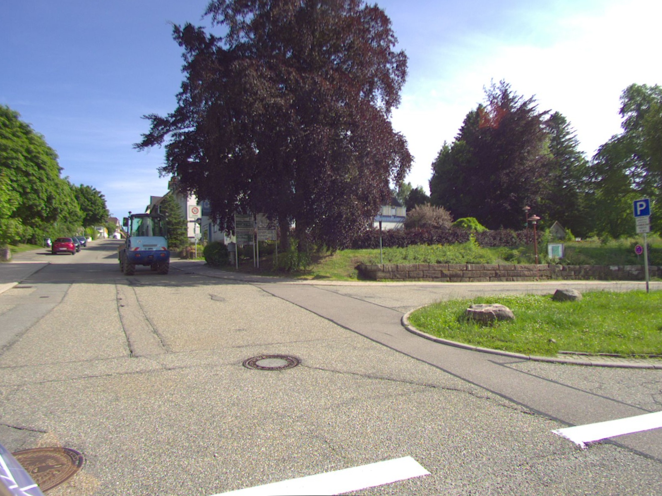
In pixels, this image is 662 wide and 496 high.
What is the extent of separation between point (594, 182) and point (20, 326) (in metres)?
71.8

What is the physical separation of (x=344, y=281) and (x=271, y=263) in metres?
5.26

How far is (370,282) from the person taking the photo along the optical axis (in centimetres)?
1691

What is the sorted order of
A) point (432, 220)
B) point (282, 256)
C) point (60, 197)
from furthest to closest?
point (432, 220) > point (60, 197) > point (282, 256)

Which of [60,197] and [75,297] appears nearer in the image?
[75,297]

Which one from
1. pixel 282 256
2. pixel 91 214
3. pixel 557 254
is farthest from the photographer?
pixel 91 214

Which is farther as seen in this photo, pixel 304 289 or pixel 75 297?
pixel 304 289

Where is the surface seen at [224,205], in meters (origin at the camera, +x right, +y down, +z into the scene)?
(-5.62, -2.17, 21.72)

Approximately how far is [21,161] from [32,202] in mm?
7451

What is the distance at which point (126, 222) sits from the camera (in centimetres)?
1807

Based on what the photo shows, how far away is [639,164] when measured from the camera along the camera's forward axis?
5907cm

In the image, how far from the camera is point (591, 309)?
8.85m

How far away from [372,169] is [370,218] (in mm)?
3270

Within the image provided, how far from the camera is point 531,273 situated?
2251 centimetres

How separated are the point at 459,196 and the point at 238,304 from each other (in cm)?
6188

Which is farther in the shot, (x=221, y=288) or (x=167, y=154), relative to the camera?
(x=167, y=154)

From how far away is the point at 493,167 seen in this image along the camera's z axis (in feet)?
200

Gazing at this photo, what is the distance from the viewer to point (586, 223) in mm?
80109

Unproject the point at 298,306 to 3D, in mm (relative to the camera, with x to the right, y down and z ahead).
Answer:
(-784, 1350, 9783)

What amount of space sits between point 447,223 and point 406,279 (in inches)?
992

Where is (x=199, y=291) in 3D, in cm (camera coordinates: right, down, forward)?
(-391, 125, 1219)

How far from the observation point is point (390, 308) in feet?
31.8

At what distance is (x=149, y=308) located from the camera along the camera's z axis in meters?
9.10
